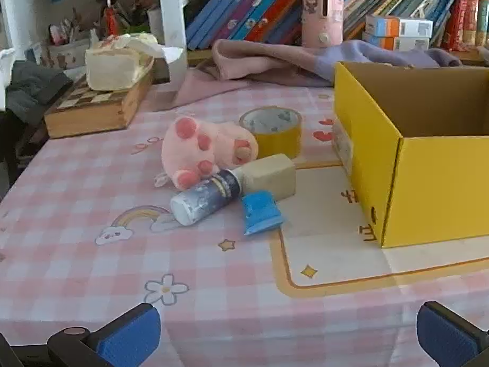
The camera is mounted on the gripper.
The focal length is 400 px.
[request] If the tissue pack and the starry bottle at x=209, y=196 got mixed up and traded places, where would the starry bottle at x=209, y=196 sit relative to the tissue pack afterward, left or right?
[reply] left
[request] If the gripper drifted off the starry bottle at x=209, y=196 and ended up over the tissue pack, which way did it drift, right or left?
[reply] left
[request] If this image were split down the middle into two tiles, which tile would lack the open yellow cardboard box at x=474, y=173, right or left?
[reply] left
